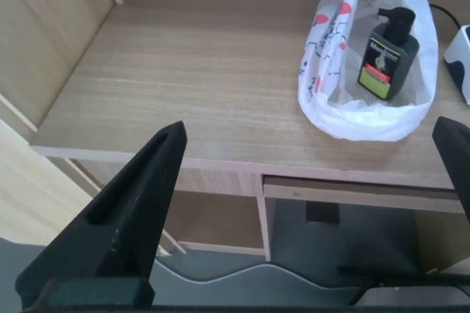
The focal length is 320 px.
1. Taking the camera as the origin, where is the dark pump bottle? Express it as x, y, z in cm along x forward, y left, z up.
40.7, -14.2, 12.0
